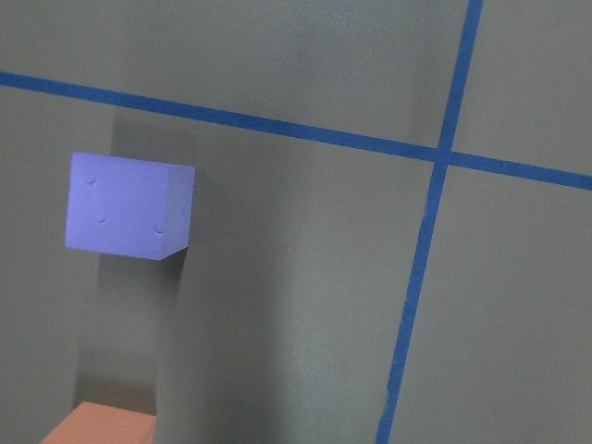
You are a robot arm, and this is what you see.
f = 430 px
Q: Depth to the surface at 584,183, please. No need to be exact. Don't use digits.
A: three hundred ten millimetres
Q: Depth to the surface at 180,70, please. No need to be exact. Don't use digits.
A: three hundred thirteen millimetres
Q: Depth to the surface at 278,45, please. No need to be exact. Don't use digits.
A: three hundred nine millimetres
